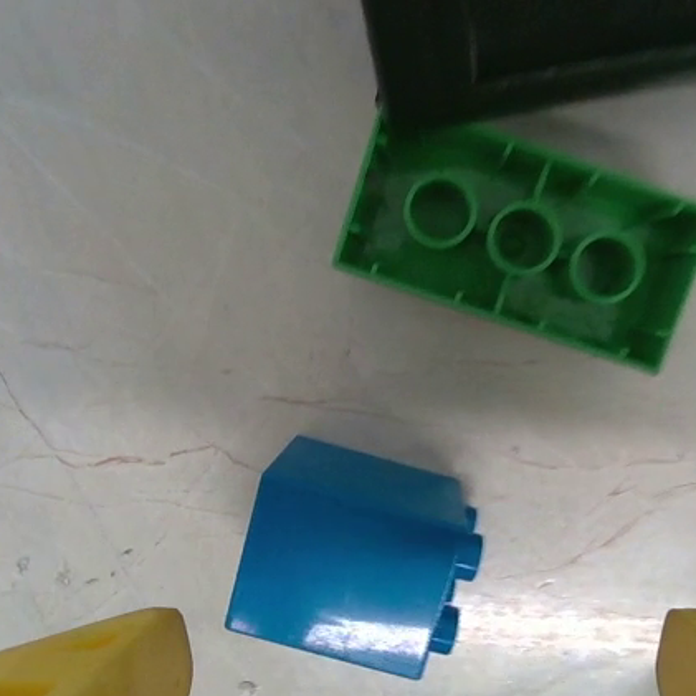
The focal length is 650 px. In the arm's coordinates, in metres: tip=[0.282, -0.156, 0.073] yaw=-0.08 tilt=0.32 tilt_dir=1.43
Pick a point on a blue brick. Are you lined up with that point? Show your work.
Blue brick: pixel (354, 562)
Going straight down, the gripper lands at: (420, 574)
Gap right in the picture ≈ -0.011 m
Gap up in the picture ≈ 0.002 m
Picture right, in the arm's axes = (cos(yaw), sin(yaw)) = (cos(-0.08), sin(-0.08)) = (0.997, -0.080)
Picture up, in the arm's axes = (-sin(yaw), cos(yaw)) = (0.080, 0.997)
Move = gap right × picture right + gap up × picture up = -0.011 × (0.997, -0.080) + 0.002 × (0.080, 0.997) = (-0.011, 0.003) m
Target = tip + move = (0.282, -0.156) + (-0.011, 0.003) = (0.271, -0.153) m
Length of the move = √((-0.011)² + 0.003²) = 0.011 m
Lined up (within 0.02 m)? 0.011 < 0.02, so yes
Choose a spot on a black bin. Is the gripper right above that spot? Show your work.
Black bin: pixel (643, 50)
Going straight down, the gripper lands at: (420, 574)
Gap right in the picture ≈ 0.036 m
Gap up in the picture ≈ 0.088 m
Picture right, in the arm's axes = (cos(yaw), sin(yaw)) = (cos(-0.08), sin(-0.08)) = (0.997, -0.080)
Picture up, in the arm's axes = (-sin(yaw), cos(yaw)) = (0.080, 0.997)
Move = gap right × picture right + gap up × picture up = 0.036 × (0.997, -0.080) + 0.088 × (0.080, 0.997) = (0.043, 0.085) m
Target = tip + move = (0.282, -0.156) + (0.043, 0.085) = (0.325, -0.071) m
Length of the move = √(0.043² + 0.085²) = 0.095 m
Lined up (within 0.02 m)? 0.095 ≥ 0.02, so no
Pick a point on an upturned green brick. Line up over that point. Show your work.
Upturned green brick: pixel (528, 248)
Going straight down, the gripper lands at: (420, 574)
Gap right in the picture ≈ 0.021 m
Gap up in the picture ≈ 0.059 m
Picture right, in the arm's axes = (cos(yaw), sin(yaw)) = (cos(-0.08), sin(-0.08)) = (0.997, -0.080)
Picture up, in the arm's axes = (-sin(yaw), cos(yaw)) = (0.080, 0.997)
Move = gap right × picture right + gap up × picture up = 0.021 × (0.997, -0.080) + 0.059 × (0.080, 0.997) = (0.026, 0.057) m
Target = tip + move = (0.282, -0.156) + (0.026, 0.057) = (0.308, -0.099) m
Length of the move = √(0.026² + 0.057²) = 0.063 m
Lined up already (within 0.02 m)? 0.063 ≥ 0.02, so no
